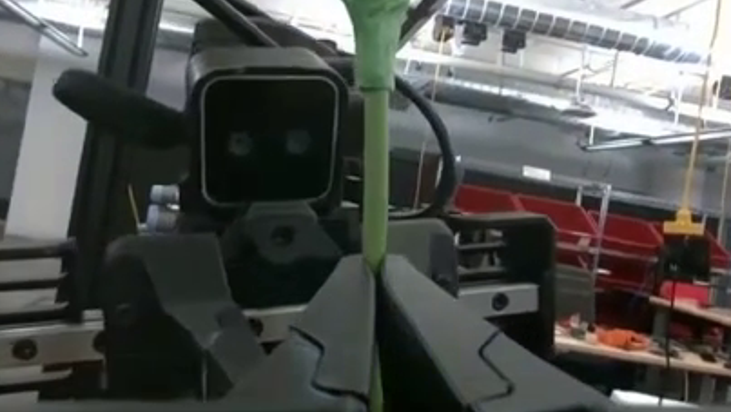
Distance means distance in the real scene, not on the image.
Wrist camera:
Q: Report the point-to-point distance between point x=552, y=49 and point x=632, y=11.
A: approx. 0.77 m
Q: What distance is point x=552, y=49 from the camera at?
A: approx. 4.95 m
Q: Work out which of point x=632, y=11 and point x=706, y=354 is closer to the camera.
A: point x=706, y=354
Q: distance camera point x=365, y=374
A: approx. 0.07 m
